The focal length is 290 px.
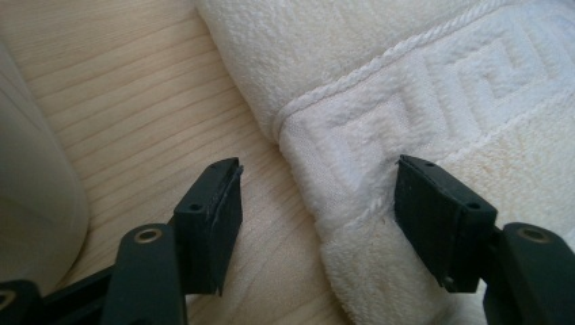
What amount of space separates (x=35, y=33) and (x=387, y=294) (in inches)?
7.19

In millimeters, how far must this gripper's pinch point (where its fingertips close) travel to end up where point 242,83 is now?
47

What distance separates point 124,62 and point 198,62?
33 mm

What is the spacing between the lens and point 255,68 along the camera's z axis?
0.335 feet

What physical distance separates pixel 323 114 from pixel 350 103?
1.1cm

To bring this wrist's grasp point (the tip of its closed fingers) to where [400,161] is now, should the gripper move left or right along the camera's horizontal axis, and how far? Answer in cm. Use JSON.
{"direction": "right", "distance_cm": 2.6}

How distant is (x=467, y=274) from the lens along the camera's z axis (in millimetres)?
73

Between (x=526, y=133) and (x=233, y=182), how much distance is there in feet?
0.39

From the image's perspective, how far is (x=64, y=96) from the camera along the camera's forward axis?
0.403 feet

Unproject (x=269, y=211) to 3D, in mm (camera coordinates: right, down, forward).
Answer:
(-7, 19, 113)

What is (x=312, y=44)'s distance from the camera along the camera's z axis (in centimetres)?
12.3

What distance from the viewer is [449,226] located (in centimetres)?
7.3

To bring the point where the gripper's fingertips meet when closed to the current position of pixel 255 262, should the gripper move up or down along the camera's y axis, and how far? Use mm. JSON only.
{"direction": "down", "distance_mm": 29}

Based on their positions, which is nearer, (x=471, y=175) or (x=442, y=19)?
(x=471, y=175)

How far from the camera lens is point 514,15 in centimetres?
14.2

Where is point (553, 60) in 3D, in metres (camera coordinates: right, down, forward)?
(0.131, -0.050, 0.143)

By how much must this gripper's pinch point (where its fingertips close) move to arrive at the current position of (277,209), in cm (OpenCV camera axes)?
(-1.4, 1.2, 0.2)

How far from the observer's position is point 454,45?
0.14 metres

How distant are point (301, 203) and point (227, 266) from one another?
0.122 ft

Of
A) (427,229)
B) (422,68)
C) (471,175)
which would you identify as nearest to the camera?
(427,229)

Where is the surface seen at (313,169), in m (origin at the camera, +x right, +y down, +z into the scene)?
(0.009, 0.003, 0.092)

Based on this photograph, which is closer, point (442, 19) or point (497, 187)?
point (497, 187)

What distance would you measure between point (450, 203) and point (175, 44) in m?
0.14

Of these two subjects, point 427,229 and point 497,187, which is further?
point 497,187

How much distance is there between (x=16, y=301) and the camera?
52 millimetres

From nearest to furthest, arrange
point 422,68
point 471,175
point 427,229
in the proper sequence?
point 427,229
point 471,175
point 422,68

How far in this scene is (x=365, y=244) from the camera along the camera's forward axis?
88 mm
